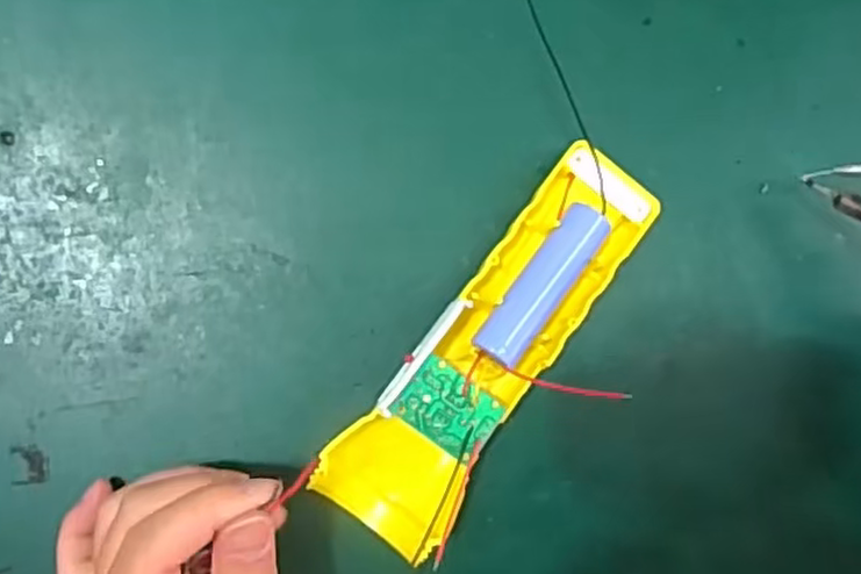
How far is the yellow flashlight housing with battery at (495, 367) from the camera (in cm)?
30.4
